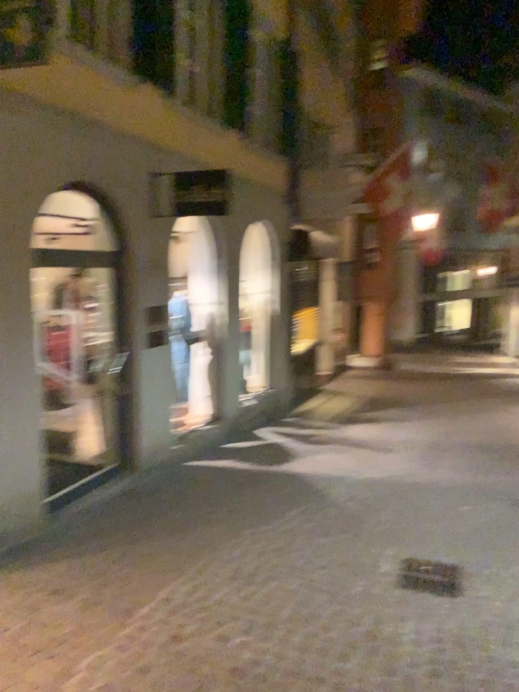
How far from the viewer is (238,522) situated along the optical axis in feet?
15.1

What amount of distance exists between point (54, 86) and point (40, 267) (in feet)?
4.22

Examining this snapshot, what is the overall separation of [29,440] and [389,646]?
267 centimetres

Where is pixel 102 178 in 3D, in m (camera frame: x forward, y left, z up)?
(4.84, 1.31, 1.35)

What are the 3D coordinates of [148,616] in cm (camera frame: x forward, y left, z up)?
(309, 59, -149)

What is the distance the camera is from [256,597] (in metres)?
3.36

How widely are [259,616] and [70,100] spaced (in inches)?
145

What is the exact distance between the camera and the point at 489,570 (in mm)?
3844

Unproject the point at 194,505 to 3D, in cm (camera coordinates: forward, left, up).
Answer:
(491, 55, -143)

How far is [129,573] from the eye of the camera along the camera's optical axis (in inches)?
142

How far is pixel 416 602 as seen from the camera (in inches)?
133

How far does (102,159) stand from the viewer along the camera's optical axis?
4.77 m

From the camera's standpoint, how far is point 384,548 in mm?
4164

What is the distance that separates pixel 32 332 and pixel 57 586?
1685 mm

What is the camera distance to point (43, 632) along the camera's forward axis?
288 cm

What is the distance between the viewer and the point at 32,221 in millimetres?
3998

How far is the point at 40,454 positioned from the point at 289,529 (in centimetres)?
197
